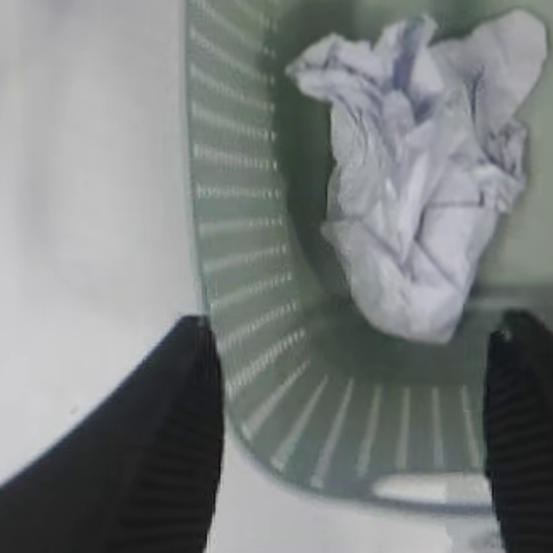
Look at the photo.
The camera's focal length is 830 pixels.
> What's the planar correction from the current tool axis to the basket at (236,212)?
It's 3.3 centimeters to the left and 4.8 centimeters down in the gripper's frame.
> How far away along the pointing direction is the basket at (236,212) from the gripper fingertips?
Still 13.1 centimeters.
